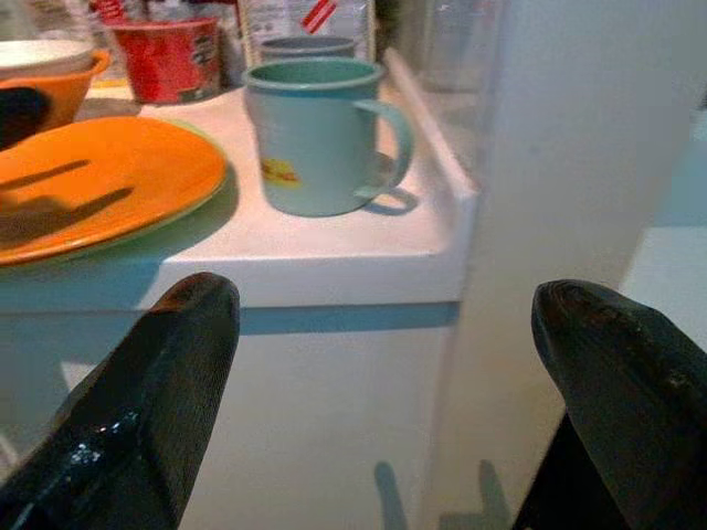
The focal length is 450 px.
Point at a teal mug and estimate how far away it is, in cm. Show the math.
Position in the image: (315, 139)
Edge pixels: (258, 148), (402, 116)
Apparent size = √((402 - 258)² + (148 - 116)²) = 148 px
Physical size ≈ 8.8 cm
Depth = focal length · physical size / apparent size = 450 · 8.8 / 148 = 26.8 cm
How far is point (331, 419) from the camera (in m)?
0.336
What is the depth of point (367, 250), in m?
0.249
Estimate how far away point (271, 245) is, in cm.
25.5
